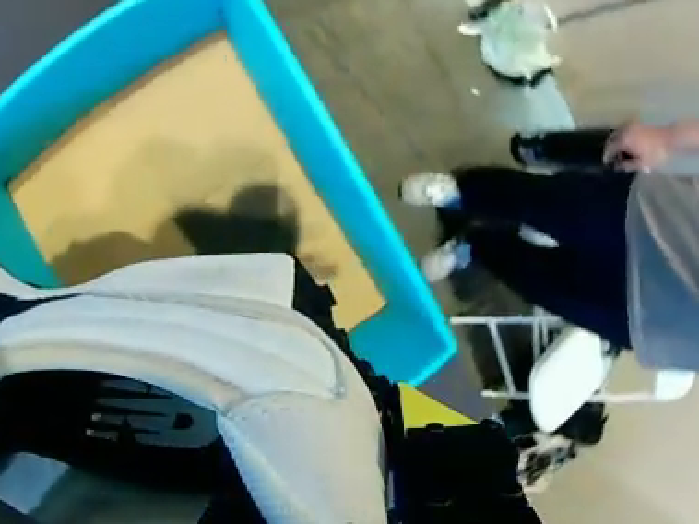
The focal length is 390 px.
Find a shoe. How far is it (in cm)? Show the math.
Location: (425, 190)
Edges: (401, 190), (458, 190)
Size in the image = 458 - 401 = 57 px
True size ~ 19.1 cm
Depth = focal length * true size / size in the image = 390 * 19.1 / 57 = 130.7 cm
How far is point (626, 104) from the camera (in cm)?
111.0
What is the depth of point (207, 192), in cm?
35.7
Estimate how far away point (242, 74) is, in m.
0.346
